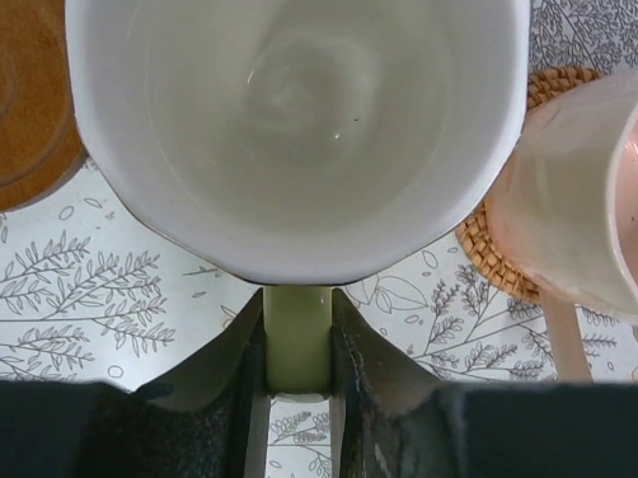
Can you tell me whether pixel (506, 320) or pixel (520, 183) is closer to the camera?
Answer: Pixel (520, 183)
Range to pixel (176, 256)?
Answer: Roughly 8.5 in
In terms of depth, which comes first from the camera: pixel (432, 103) or pixel (449, 362)?
Answer: Pixel (432, 103)
More than 3.1 in between the camera and pixel (585, 186)?
Answer: Yes
